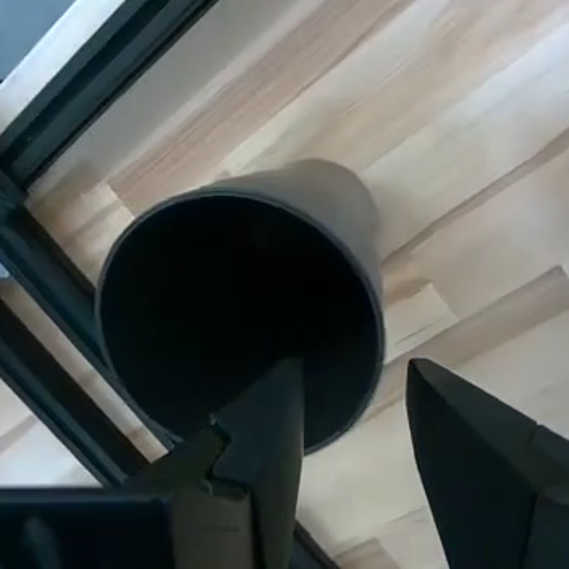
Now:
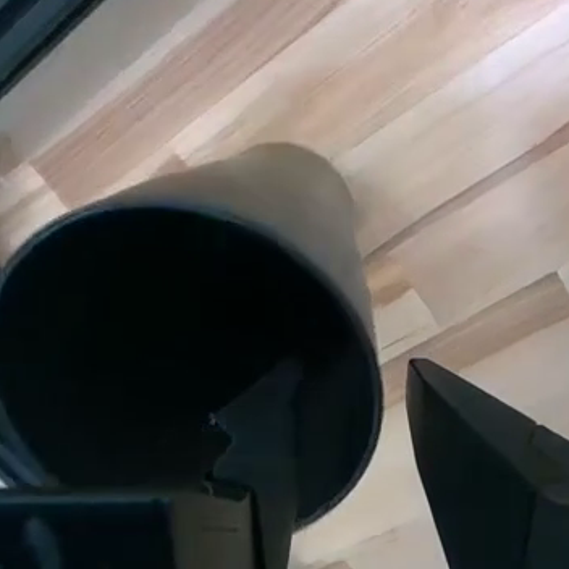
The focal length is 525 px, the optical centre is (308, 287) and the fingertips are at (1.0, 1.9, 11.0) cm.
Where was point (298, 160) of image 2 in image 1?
[327, 173]
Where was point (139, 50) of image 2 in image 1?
[196, 88]
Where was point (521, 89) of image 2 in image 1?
[516, 108]
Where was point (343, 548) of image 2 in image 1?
[375, 527]
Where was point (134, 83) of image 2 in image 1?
[190, 115]
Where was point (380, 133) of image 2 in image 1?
[397, 149]
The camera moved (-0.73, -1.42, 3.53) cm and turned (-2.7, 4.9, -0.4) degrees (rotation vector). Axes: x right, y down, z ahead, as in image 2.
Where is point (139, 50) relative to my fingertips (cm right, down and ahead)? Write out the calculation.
Match in image 1: (196, 88)
Lens distortion: small
Corrected for the turn = (196, 88) rotated by (2.7, -4.9, 0.4) degrees = (147, 53)
Disparity in x = 147 − 139 = 8 px, too small to triangulate
Depth by eye ≈ 20.4 cm
Right of the camera = (x − centre x) × depth ÷ focal length = (139 − 308) × 20.4 ÷ 525 = -6.6 cm
Down from the camera = (y − centre y) × depth ÷ focal length = (50 − 287) × 20.4 ÷ 525 = -9.2 cm
From the fingertips = (right, down, depth) − fingertips = (-6.6, -9.2, 20.4) − (1.0, 1.9, 11.0) = (-7.6, -11.1, 9.4) cm
Would closing now pinch that exact spot? no
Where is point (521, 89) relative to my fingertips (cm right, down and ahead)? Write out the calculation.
Match in image 1: (516, 108)
Lens distortion: small
Corrected for the turn = (516, 108) rotated by (2.7, -4.9, 0.4) degrees = (470, 87)
Disparity in x = 470 − 521 = -51 px
Pixels from centre = 470 − 308 = 162 px
Depth = (focal length × move right − pixels from centre × move ahead) ÷ disparity = (525 × (-0.73) − 162 × 3.53) ÷ (-51) = (-383.25 − 571.86) ÷ (-51) = -955.11 ÷ (-51) = 18.7 cm
Right of the camera = (x − centre x) × depth ÷ focal length = (521 − 308) × 18.7 ÷ 525 = 7.6 cm
Down from the camera = (y − centre y) × depth ÷ focal length = (89 − 287) × 18.7 ÷ 525 = -7.1 cm
From the fingertips = (right, down, depth) − fingertips = (7.6, -7.1, 18.7) − (1.0, 1.9, 11.0) = (6.6, -9.0, 7.7) cm
Would closing now pinch that exact spot? no
